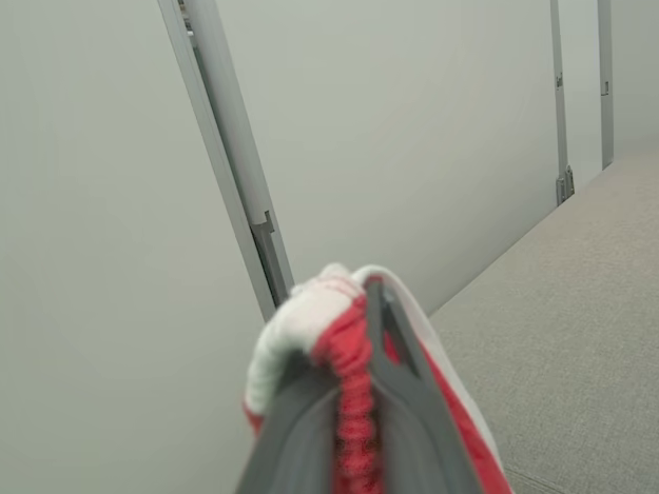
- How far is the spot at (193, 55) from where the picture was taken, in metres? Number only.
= 0.666
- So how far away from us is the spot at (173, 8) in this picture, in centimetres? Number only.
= 63.9
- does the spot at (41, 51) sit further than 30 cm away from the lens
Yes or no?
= Yes.
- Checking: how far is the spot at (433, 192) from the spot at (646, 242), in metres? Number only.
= 0.457
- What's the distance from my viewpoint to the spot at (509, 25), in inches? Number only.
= 46.2
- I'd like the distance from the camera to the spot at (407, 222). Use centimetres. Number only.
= 100.9
